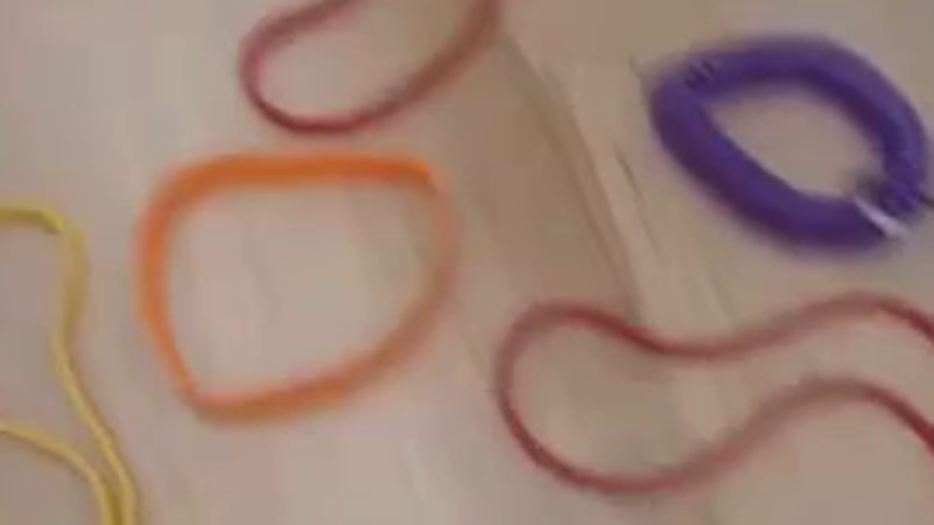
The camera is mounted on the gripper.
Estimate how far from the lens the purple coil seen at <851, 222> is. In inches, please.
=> approx. 8.6 in
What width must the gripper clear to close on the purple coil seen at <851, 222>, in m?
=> approx. 0.047 m
